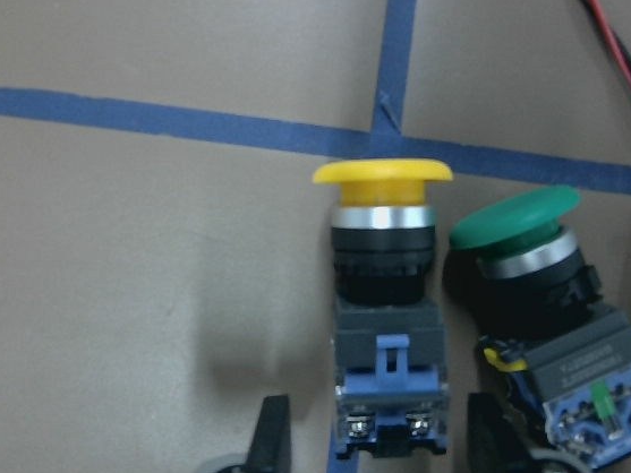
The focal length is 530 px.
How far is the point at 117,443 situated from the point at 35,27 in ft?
0.446

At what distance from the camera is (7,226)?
17.0cm

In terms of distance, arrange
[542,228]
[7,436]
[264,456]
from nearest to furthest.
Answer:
1. [264,456]
2. [542,228]
3. [7,436]

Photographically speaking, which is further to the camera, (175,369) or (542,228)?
(175,369)

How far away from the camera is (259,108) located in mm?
173

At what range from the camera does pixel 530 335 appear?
0.149 m

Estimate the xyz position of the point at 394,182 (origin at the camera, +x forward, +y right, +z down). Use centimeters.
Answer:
(13.4, 2.0, -1.4)

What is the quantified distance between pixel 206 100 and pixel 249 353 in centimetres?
8.4

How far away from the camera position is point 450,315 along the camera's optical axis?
0.566 ft

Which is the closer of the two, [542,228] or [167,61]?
[542,228]

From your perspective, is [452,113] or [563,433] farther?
[452,113]

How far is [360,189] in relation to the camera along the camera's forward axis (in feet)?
0.452

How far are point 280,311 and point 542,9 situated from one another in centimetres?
13.6

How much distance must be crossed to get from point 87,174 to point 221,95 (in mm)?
50

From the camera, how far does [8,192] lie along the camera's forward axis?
0.171 m

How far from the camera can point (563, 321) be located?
14.4 cm

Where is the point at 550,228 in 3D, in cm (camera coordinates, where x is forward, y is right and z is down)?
(14.3, 6.5, -0.2)

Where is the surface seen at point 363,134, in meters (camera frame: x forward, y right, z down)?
(0.174, 0.016, -0.034)

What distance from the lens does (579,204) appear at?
17.5 cm

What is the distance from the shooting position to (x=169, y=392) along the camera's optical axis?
0.556ft

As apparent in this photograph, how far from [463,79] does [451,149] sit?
0.080 feet

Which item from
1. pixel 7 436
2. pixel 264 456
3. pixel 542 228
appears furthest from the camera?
pixel 7 436

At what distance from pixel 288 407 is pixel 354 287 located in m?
0.036
